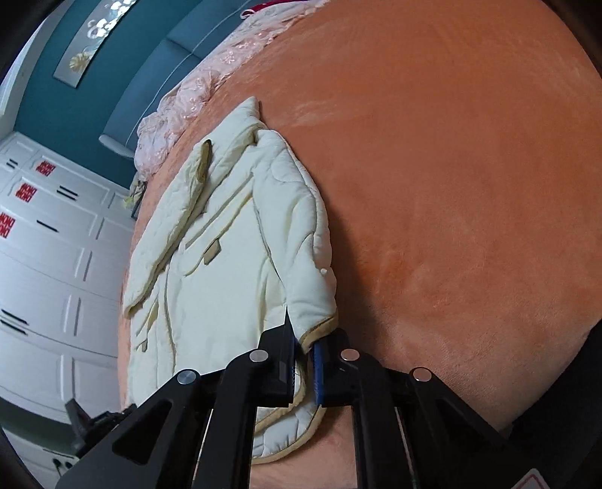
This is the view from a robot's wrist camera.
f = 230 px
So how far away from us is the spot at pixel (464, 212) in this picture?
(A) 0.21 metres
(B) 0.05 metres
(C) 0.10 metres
(C) 0.10 metres
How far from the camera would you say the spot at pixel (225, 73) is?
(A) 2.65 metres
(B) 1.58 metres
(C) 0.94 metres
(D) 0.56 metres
(C) 0.94 metres
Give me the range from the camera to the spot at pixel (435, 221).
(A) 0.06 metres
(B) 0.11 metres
(B) 0.11 metres
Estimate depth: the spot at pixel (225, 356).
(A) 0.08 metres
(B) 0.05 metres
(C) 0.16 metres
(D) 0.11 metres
(C) 0.16 metres
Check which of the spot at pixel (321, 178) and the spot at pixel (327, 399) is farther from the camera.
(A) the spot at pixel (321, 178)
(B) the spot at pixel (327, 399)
(A) the spot at pixel (321, 178)
